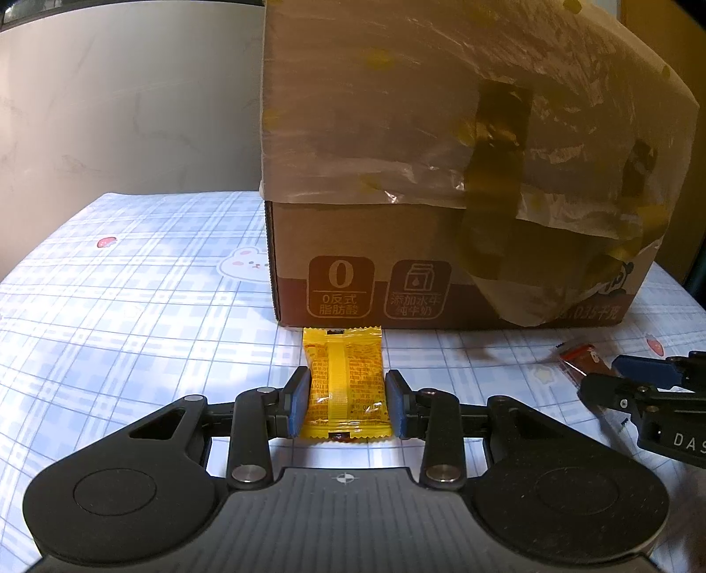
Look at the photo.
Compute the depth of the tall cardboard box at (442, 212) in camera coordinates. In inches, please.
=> About 6.7 in.
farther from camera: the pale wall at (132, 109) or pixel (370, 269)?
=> The pale wall at (132, 109).
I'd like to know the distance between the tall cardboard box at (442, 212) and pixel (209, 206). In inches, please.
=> About 12.5 in.
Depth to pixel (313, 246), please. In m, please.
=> About 0.183 m.
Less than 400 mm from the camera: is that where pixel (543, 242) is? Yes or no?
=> Yes.
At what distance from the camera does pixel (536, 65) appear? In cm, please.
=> About 10.2 cm.
